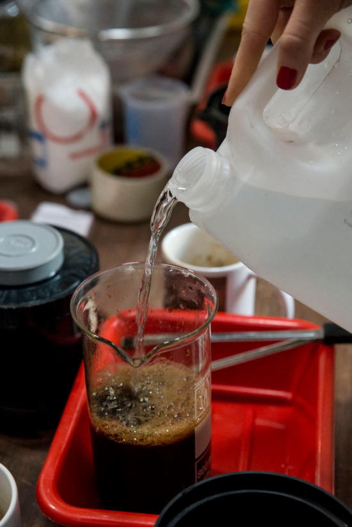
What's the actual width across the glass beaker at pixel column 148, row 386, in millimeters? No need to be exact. 75 mm
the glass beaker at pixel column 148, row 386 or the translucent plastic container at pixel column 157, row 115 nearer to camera The glass beaker
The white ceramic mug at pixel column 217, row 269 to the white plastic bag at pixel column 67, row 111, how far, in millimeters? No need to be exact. 274 mm
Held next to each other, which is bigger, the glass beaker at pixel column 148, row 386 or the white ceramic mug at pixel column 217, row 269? The glass beaker
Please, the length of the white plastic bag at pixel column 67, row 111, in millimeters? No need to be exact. 149 mm
